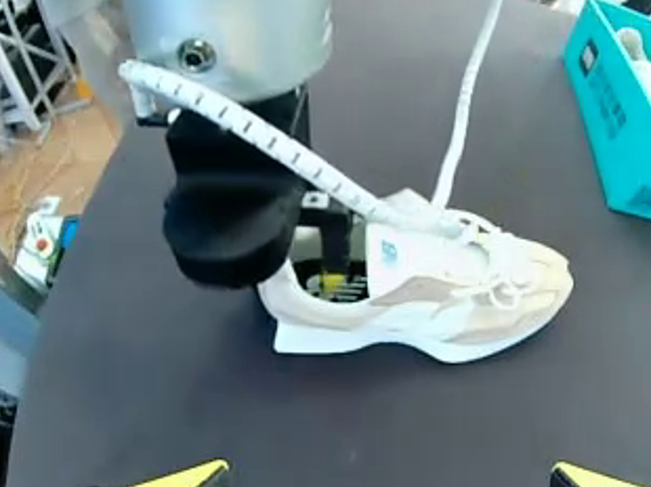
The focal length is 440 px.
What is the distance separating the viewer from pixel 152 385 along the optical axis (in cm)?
37.5

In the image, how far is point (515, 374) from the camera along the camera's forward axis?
1.212 feet

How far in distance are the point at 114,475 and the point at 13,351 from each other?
1.747 ft

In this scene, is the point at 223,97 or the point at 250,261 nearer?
the point at 223,97

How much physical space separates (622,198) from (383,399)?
387 mm

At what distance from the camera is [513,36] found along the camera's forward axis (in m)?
0.69

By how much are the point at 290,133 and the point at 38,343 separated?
14.95 inches

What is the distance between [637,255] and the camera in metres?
0.44

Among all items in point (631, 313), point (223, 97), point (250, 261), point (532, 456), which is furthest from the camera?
point (631, 313)

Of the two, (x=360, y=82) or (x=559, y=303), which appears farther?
(x=360, y=82)

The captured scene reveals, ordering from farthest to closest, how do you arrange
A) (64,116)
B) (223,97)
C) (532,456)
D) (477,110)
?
(64,116), (477,110), (532,456), (223,97)

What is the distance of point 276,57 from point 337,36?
1.833ft

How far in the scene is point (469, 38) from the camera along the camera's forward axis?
67.7cm

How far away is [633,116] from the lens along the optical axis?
42.9cm

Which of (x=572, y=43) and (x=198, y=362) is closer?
(x=198, y=362)

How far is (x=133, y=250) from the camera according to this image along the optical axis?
1.491ft

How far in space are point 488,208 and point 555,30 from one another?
54.2 cm

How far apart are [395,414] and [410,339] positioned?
0.07m

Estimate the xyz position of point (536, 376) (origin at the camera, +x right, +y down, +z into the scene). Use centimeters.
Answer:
(19.7, 12.3, 36.8)

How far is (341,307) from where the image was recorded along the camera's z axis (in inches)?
12.77

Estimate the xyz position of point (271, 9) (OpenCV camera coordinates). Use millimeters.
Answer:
(-23, -91, 154)

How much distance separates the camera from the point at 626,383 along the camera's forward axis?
35.7 centimetres

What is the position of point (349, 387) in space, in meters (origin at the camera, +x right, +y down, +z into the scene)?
(0.020, 0.125, 0.370)
